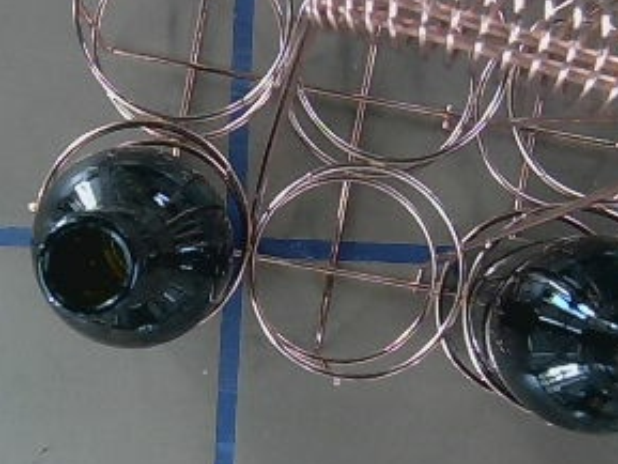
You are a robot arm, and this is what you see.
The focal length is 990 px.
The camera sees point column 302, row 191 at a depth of 49 cm.
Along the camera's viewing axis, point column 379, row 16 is 19 cm out.
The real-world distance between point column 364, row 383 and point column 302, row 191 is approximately 10 cm.
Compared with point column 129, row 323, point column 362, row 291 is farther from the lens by 18 cm.
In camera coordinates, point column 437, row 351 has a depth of 51 cm.
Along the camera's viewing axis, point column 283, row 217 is 51 cm out.
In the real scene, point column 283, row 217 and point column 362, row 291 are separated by 6 cm, point to point.
